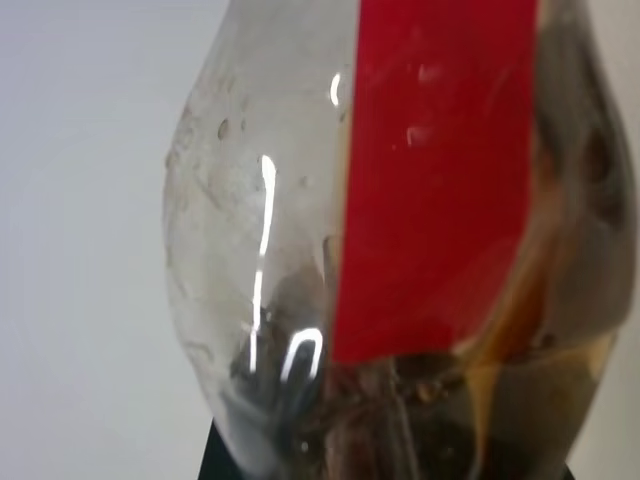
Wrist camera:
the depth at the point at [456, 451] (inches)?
Close to 2.6 inches.
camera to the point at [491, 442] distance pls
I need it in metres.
Maybe 0.068 metres.
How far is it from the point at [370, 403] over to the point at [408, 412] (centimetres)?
Just about 0.6 centimetres.
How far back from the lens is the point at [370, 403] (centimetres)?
Its depth is about 6.5 centimetres.
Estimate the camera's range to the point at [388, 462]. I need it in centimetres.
7.8 centimetres, roughly.
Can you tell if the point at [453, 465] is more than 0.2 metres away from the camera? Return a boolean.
False
